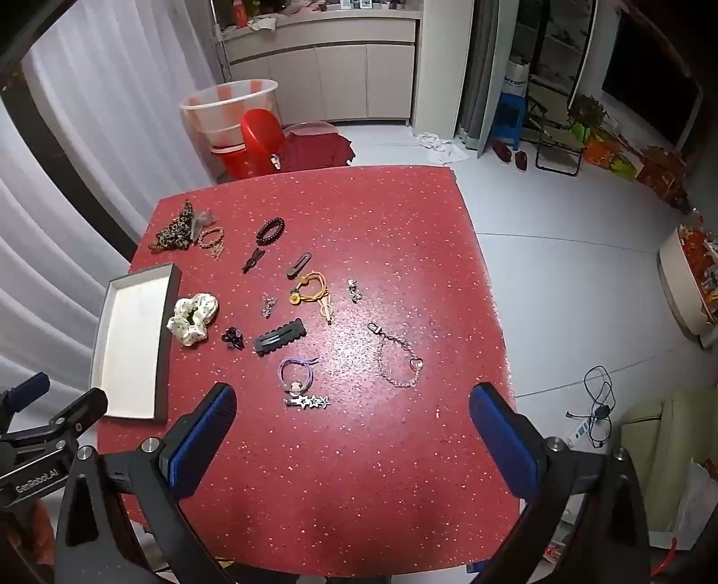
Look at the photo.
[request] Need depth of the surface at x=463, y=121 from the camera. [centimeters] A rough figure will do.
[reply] I'd estimate 139 cm.
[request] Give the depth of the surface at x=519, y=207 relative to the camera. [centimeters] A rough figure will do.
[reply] That's 127 cm.
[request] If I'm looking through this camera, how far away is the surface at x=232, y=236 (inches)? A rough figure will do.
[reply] Looks like 20 in.
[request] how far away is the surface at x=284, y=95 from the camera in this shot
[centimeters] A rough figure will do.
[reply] I'd estimate 134 cm.
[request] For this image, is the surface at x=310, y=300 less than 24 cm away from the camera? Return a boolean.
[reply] false
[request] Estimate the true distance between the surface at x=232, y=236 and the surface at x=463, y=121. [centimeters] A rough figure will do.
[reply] I get 169 cm.
